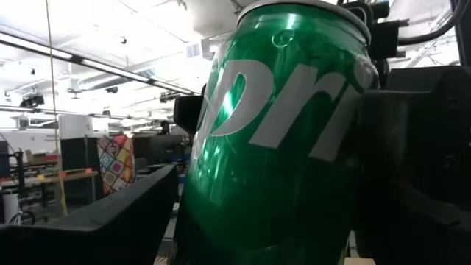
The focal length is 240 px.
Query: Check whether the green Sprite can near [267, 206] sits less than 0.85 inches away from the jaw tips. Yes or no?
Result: No
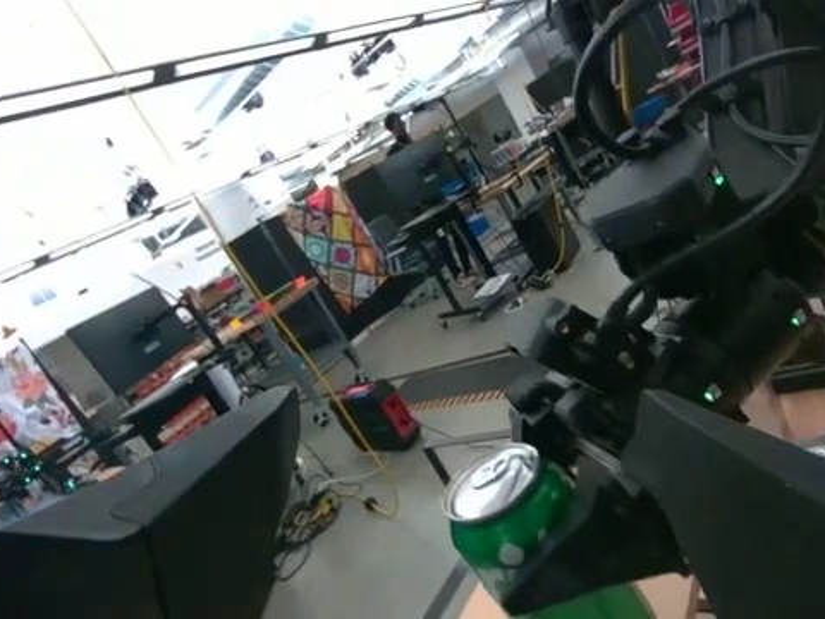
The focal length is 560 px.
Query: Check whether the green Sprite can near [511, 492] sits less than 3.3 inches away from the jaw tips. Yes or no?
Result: No
